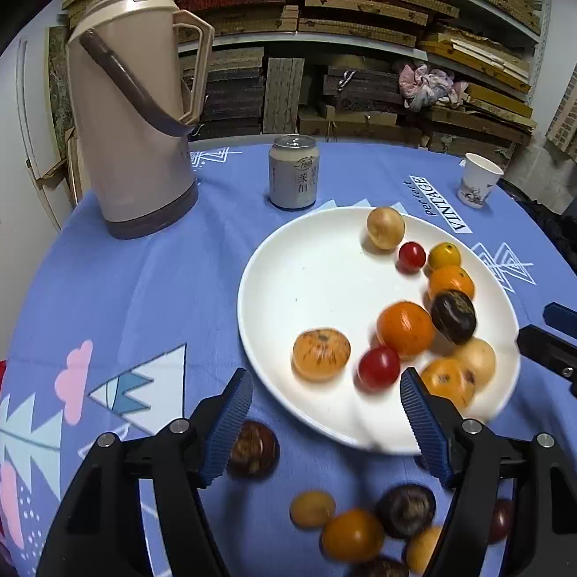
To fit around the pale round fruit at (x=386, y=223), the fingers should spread 40 mm.
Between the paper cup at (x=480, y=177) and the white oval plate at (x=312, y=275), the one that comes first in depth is the white oval plate.
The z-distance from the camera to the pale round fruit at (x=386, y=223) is 268 mm.
